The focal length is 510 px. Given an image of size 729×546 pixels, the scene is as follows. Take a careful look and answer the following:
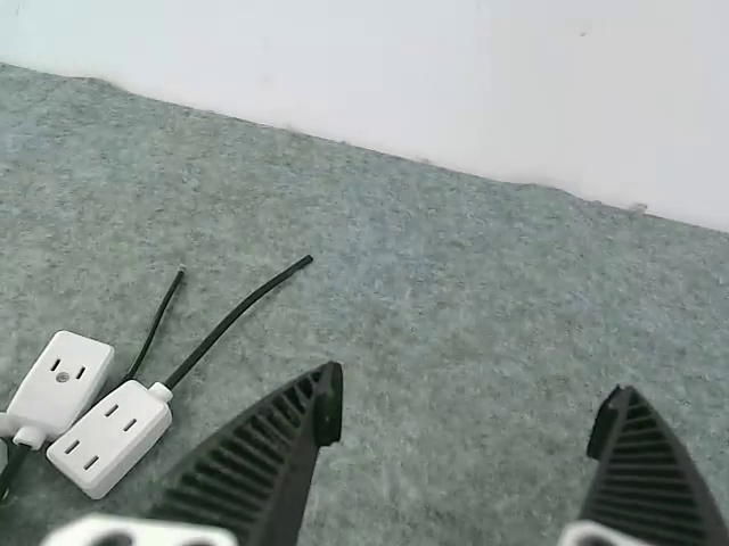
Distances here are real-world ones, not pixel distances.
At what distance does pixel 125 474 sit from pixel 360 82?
0.33 m

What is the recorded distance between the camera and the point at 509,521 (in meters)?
0.26

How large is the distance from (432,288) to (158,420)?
194 mm

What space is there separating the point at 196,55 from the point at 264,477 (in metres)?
0.44

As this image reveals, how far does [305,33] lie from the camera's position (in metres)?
0.41

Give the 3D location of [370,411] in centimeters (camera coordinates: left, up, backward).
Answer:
(0.3, -7.8, -29.2)

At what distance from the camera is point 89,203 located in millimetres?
373

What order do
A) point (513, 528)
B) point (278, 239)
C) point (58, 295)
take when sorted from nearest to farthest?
point (513, 528), point (58, 295), point (278, 239)

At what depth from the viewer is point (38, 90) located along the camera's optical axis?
45.7 cm

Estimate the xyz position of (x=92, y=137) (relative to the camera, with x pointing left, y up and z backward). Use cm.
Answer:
(23.3, 11.3, -42.5)

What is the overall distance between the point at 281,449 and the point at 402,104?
0.39 m

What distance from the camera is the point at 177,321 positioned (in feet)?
1.03

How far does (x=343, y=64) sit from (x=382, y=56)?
0.03 metres

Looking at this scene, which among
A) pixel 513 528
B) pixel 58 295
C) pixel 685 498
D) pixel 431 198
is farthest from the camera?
pixel 431 198

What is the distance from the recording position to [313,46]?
41.5cm

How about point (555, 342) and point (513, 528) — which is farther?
point (555, 342)

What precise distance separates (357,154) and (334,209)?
8.2 centimetres

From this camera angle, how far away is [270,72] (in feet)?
1.44

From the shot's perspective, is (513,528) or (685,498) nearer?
(685,498)

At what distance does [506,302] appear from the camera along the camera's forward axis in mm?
364

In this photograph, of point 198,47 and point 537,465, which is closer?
point 537,465

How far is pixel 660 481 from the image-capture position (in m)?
0.09

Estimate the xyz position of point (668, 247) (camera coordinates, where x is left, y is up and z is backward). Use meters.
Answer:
(-0.246, 0.022, -0.433)
